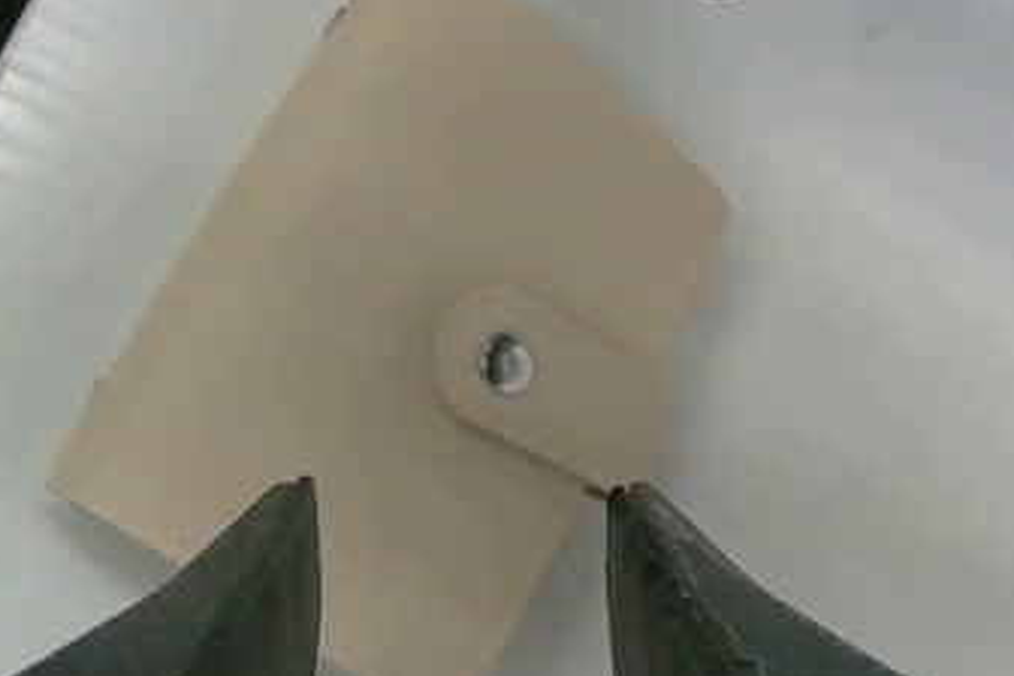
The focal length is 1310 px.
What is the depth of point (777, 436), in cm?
24.6
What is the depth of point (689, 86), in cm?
24.8
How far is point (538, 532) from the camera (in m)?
0.209
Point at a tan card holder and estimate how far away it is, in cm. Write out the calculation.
Pixel: (420, 303)
Endpoints: (218, 202), (643, 473)
Apparent size = √((643 - 218)² + (473 - 202)²) = 504 px
Real size ≈ 8.1 cm
Depth = focal length × real size / apparent size = 1310 × 8.1 / 504 = 21.1 cm
